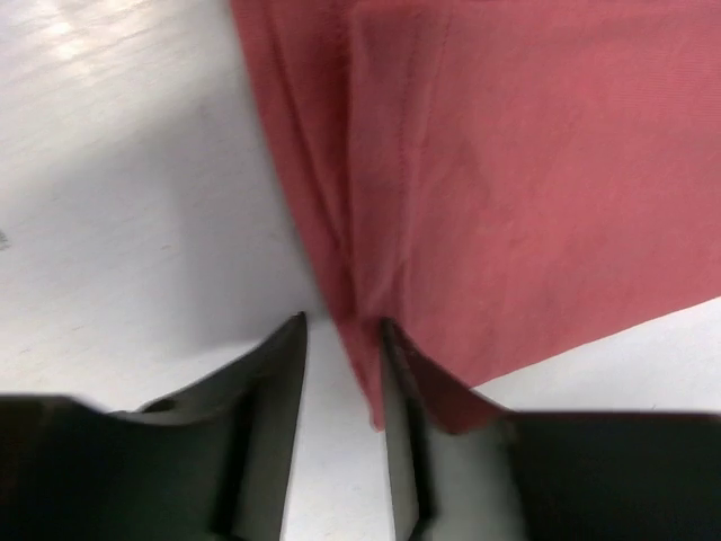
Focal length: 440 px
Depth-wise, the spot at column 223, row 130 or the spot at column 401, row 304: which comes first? the spot at column 223, row 130
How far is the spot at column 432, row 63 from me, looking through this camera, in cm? 11 centimetres
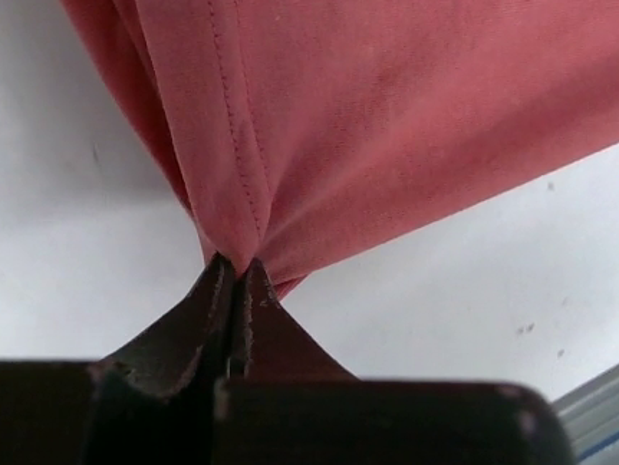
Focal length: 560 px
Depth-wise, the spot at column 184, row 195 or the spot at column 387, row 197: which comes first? the spot at column 184, row 195
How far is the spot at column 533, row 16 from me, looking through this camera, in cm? 17 centimetres
